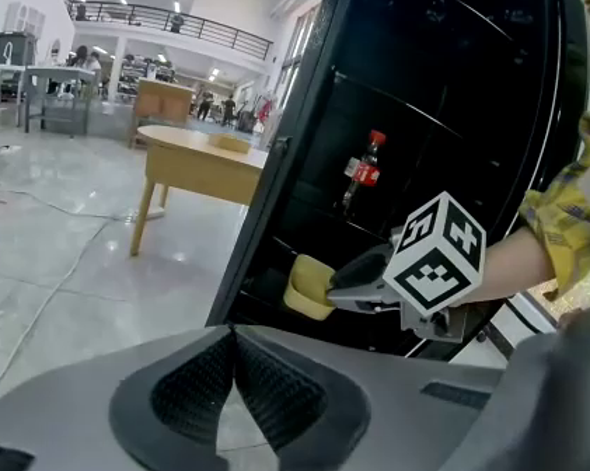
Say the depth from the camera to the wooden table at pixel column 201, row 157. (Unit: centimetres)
53.1 cm
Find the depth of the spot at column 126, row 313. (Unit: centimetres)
45.4 cm
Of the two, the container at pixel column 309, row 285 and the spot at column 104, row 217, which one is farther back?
the spot at column 104, row 217
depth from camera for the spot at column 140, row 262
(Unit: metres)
0.629 m
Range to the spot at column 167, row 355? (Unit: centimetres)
6.6 cm
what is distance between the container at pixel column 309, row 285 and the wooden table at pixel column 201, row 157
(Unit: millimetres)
444 mm
